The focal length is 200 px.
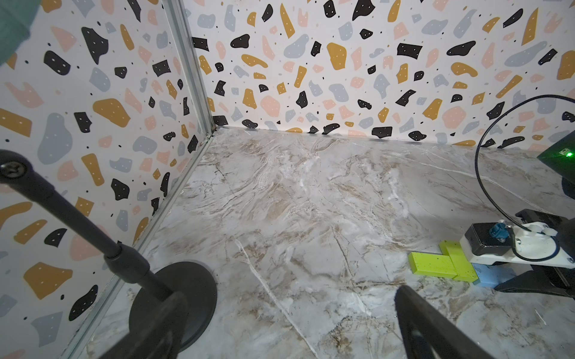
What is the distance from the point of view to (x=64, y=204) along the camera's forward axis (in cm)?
13.9

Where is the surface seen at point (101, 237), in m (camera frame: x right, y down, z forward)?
(-0.151, 0.038, 0.166)

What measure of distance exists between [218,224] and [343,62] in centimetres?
43.0

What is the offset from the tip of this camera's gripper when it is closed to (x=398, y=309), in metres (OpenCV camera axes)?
(0.055, 0.005, 0.002)

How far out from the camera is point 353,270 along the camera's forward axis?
0.319 m

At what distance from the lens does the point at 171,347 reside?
0.229 ft

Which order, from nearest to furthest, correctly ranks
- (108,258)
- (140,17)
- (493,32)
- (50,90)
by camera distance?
1. (108,258)
2. (50,90)
3. (140,17)
4. (493,32)

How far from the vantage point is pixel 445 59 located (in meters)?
0.436

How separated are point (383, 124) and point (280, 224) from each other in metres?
0.392

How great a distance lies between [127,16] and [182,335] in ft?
1.536

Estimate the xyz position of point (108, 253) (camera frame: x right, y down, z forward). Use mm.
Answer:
(-152, 53, 174)

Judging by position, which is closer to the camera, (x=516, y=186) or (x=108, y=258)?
(x=108, y=258)

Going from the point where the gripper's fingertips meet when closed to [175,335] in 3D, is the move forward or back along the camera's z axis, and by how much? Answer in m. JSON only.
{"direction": "back", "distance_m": 0.023}

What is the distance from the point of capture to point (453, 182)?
44.7 centimetres

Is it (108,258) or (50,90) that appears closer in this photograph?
(108,258)

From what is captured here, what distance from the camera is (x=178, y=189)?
42.8cm

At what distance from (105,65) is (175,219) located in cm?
25.4

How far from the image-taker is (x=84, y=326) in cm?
30.1

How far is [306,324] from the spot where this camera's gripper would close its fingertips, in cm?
21.8

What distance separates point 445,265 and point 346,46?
437mm

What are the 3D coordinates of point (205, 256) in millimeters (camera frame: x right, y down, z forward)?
(-131, 108, 334)

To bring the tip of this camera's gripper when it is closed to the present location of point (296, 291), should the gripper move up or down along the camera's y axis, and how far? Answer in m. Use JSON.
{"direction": "down", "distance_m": 0.095}

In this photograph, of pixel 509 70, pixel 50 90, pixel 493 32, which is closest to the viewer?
pixel 50 90

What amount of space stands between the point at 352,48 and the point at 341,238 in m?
0.384

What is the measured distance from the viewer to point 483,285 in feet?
0.998

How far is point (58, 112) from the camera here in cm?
26.2

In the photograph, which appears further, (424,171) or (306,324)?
(424,171)
